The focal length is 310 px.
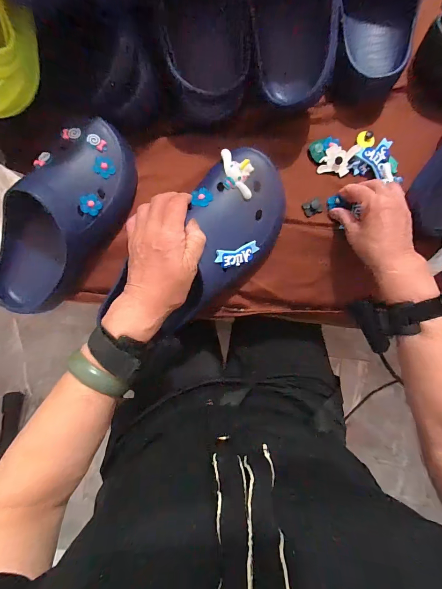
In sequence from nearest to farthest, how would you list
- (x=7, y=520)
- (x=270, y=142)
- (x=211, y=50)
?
(x=7, y=520) < (x=211, y=50) < (x=270, y=142)

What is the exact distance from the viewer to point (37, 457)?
0.273 metres

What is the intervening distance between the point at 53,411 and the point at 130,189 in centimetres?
28.2

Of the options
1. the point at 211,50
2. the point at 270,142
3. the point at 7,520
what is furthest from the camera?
the point at 270,142

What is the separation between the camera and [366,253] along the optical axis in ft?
1.221

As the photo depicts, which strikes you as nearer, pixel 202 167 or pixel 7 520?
pixel 7 520

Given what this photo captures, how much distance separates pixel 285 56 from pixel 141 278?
297 mm

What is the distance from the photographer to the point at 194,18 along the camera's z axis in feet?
1.094

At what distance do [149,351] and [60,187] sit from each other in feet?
0.798

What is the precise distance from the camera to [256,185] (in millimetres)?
365

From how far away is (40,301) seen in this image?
1.228 feet

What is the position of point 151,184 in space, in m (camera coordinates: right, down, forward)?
(-0.095, -0.151, 0.422)

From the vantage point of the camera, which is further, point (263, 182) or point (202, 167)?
point (202, 167)

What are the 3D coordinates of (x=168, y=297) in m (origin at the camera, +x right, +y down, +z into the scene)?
(-0.052, 0.003, 0.300)

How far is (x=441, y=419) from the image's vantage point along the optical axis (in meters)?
0.303

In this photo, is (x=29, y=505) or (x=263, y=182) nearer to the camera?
(x=29, y=505)

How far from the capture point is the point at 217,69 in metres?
0.363

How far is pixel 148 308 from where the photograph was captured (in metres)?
0.300

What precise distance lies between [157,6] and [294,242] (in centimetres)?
30.4

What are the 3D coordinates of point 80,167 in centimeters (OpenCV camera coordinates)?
(-16.8, -15.2, 36.6)

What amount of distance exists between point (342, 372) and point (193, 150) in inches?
34.24

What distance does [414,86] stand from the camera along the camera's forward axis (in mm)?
425

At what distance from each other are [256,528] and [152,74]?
0.472 meters
